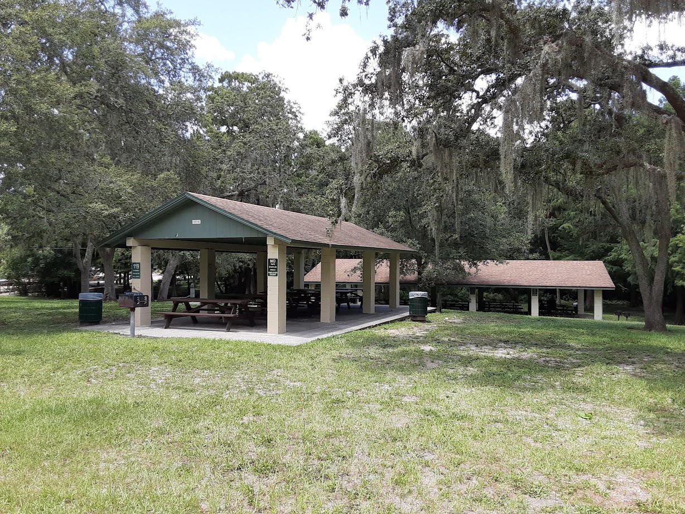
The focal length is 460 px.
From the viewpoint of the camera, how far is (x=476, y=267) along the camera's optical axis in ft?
68.7

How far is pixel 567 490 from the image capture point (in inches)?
133

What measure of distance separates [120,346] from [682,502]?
891 centimetres

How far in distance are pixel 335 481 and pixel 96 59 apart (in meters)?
16.7

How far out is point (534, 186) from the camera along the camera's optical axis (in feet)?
36.8

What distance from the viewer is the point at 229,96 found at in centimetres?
2530

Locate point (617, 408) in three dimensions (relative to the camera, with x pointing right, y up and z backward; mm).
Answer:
(3208, -1765, -5430)

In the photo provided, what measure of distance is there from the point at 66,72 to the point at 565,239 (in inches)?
1274

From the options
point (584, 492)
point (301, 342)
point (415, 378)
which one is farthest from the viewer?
point (301, 342)

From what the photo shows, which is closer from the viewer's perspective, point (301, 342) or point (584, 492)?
point (584, 492)

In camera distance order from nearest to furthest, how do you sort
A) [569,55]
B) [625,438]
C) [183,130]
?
[625,438]
[569,55]
[183,130]

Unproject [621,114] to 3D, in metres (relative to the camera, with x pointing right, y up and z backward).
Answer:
(6.64, 3.40, -11.09)

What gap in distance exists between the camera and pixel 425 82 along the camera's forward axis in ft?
35.0

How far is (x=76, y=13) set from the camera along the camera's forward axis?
16125 mm

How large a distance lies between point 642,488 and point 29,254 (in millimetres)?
31554

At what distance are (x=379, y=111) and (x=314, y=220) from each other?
583 centimetres

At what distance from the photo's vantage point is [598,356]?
906 centimetres

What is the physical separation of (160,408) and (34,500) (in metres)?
2.04

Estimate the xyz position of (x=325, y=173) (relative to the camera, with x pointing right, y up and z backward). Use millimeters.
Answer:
(-870, 4280, -23781)

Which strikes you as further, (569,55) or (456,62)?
(456,62)

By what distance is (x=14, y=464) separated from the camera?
143 inches

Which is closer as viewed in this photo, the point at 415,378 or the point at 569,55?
the point at 415,378

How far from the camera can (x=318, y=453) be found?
399 centimetres
